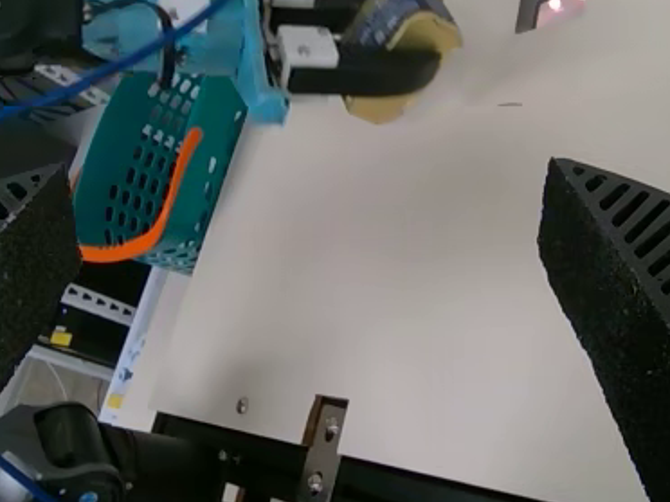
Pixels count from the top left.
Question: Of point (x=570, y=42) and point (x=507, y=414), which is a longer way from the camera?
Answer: point (x=570, y=42)

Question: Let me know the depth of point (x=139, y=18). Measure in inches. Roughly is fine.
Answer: 16 inches

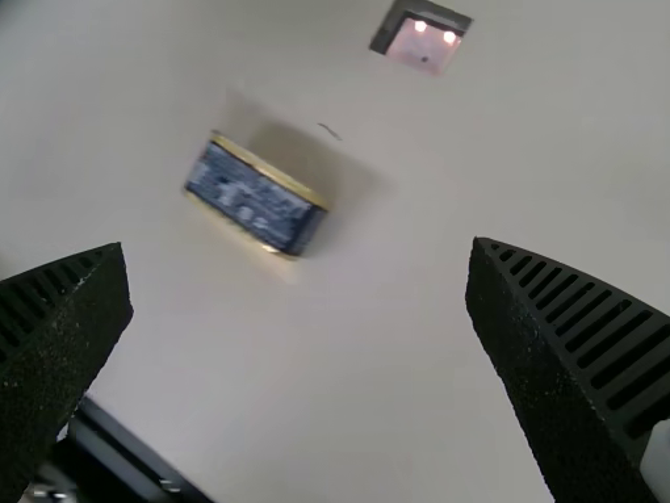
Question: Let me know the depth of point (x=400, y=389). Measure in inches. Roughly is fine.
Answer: 14 inches

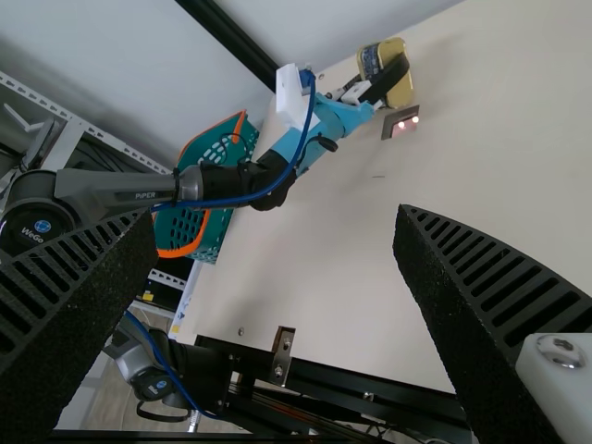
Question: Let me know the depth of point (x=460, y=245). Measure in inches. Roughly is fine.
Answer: 4 inches

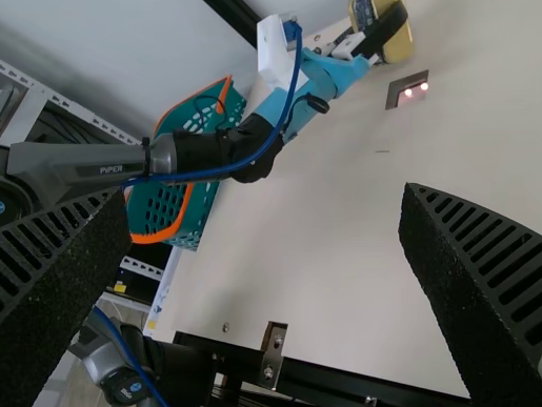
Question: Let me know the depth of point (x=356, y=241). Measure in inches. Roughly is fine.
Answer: 21 inches

